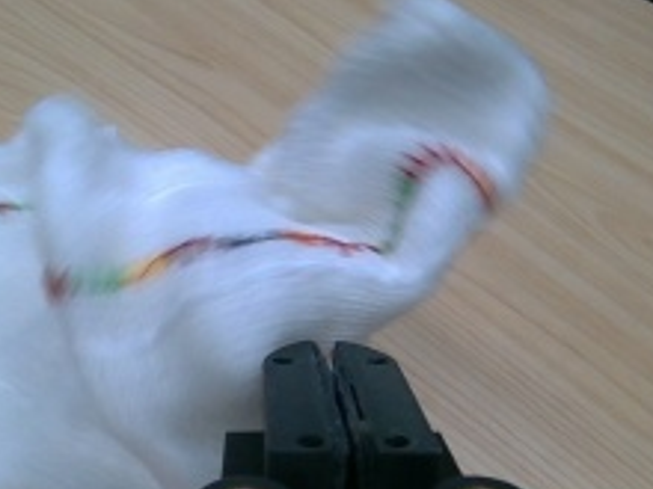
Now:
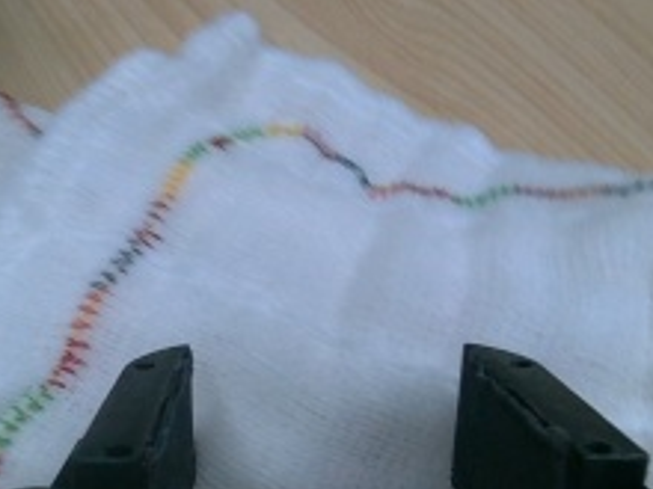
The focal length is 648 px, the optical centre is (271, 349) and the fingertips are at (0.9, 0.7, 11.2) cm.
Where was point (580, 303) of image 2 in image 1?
[77, 342]
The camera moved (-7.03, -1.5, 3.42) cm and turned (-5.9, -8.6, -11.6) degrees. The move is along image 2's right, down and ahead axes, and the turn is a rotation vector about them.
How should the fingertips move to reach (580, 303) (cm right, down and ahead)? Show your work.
Same point in image 1: (77, 342)
Lens distortion: small
Corrected for the turn = (77, 342) rotated by (5.9, 8.6, 11.6) degrees = (189, 248)
Disparity in x = 189 - 580 = -391 px
Pixels from centre = 189 - 271 = -82 px
Depth = (focal length * move right - pixels from centre * move ahead) / disparity = (648 * (-7.03) - (-82) * 3.42) / (-391) = (-4555.44 - (-280.44)) / (-391) = -4275 / (-391) = 10.9 cm
Right of the camera = (x - centre x) * depth / focal length = (580 - 271) * 10.9 / 648 = 5.2 cm
Down from the camera = (y - centre y) * depth / focal length = (303 - 349) * 10.9 / 648 = -0.8 cm
From the fingertips = (right, down, depth) - fingertips = (5.2, -0.8, 10.9) - (0.9, 0.7, 11.2) = (4.3, -1.5, -0.3) cm
Would the fingertips close on that exact spot? maybe
